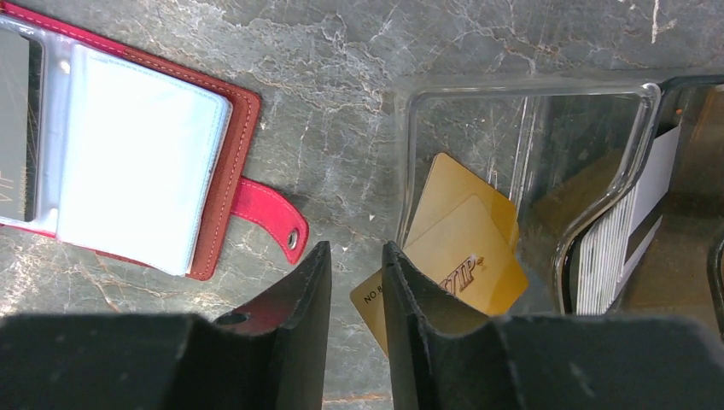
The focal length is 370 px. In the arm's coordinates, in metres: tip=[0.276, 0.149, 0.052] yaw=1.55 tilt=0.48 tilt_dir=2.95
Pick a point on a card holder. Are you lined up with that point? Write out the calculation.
Card holder: pixel (147, 124)
Going straight down, the gripper lands at: (348, 201)
Offset right in the picture ≈ -0.088 m
Offset up in the picture ≈ 0.043 m
Picture right, in the arm's axes = (cos(yaw), sin(yaw)) = (cos(1.55), sin(1.55)) = (0.021, 1.000)
Picture up, in the arm's axes = (-sin(yaw), cos(yaw)) = (-1.000, 0.021)
Move = offset right · picture right + offset up · picture up = -0.088 · (0.021, 1.000) + 0.043 · (-1.000, 0.021) = (-0.045, -0.087) m
Goal = tip + move = (0.276, 0.149) + (-0.045, -0.087) = (0.231, 0.062) m
Length of the move = √((-0.045)² + (-0.087)²) = 0.098 m
Lined up (within 0.02 m)? 0.098 ≥ 0.02, so no
